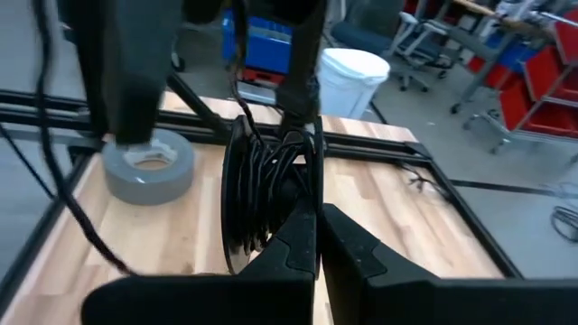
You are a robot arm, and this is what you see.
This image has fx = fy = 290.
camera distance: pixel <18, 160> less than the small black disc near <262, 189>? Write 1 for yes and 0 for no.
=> 0
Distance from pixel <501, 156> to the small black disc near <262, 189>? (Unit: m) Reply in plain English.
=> Just about 3.30 m.
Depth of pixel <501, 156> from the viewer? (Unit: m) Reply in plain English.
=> That's 2.74 m.
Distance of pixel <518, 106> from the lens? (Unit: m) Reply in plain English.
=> Roughly 2.60 m from the viewpoint.
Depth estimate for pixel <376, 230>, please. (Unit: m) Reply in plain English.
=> That's 0.53 m.
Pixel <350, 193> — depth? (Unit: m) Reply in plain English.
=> The depth is 0.59 m.
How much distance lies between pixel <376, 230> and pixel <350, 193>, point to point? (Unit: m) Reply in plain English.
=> Just about 0.09 m.
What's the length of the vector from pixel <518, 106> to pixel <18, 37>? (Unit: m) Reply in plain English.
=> My estimate is 4.07 m.
